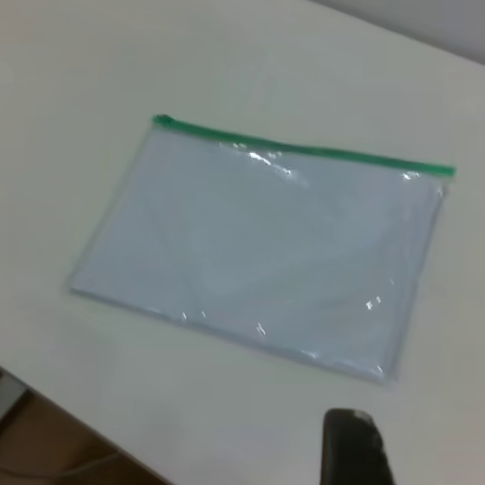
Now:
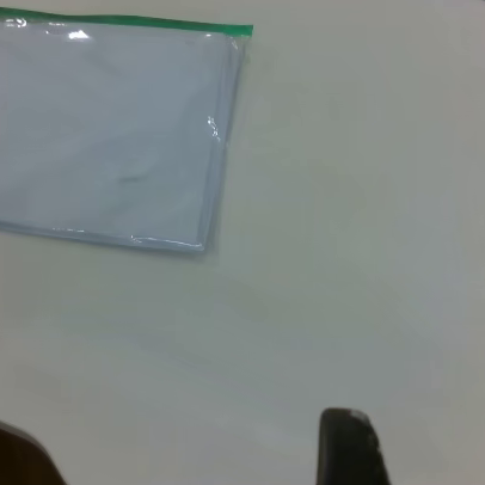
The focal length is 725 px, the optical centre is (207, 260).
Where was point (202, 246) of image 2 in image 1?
[384, 375]
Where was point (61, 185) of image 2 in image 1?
[270, 303]
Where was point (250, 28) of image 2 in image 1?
[452, 170]
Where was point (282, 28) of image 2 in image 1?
[484, 171]
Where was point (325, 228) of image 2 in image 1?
out of view
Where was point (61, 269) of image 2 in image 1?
[263, 378]
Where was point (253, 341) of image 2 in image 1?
[422, 472]
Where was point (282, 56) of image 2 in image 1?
[481, 200]
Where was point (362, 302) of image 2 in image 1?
out of view
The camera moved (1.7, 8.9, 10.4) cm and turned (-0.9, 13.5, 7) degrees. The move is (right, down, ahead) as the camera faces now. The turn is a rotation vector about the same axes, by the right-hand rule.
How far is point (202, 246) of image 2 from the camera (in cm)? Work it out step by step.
In image 1: (384, 375)
Lens distortion: small
With the camera's turn undone = (384, 375) rotated by (0.9, -13.5, -7) degrees = (221, 349)
Parallax in y = 349 - 246 = 103 px
Pixels from centre = 349 - 260 = 89 px
Depth = (focal length * move down - pixels from centre * move ahead) / parallax = (725 * 8.9 - 89 * 10.4) / 103 = (6452.5 - 925.6) / 103 = 5526.9 / 103 = 53.7 cm
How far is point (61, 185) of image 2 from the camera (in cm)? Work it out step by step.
In image 1: (270, 303)
Lens distortion: small
With the camera's turn undone = (270, 303) rotated by (0.9, -13.5, -7) degrees = (103, 294)
Parallax in y = 294 - 185 = 109 px
Pixels from centre = 294 - 260 = 34 px
Depth = (focal length * move down - pixels from centre * move ahead) / parallax = (725 * 8.9 - 34 * 10.4) / 109 = (6452.5 - 353.6) / 109 = 6098.9 / 109 = 56.0 cm
